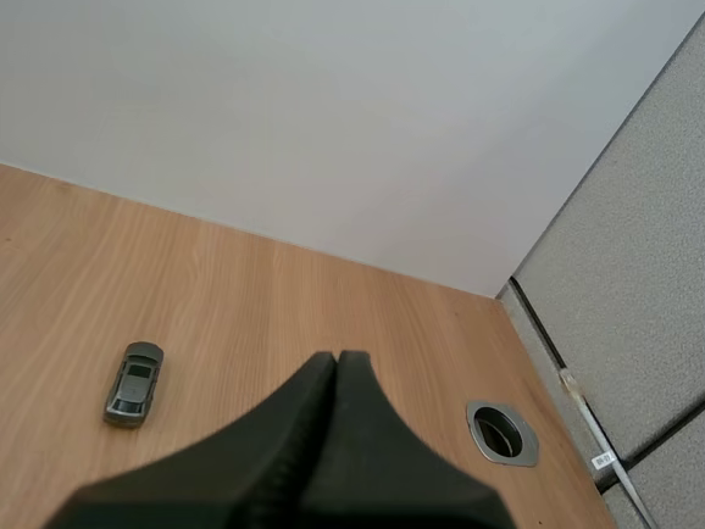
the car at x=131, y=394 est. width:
2.6 centimeters
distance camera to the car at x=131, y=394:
30.8 centimeters
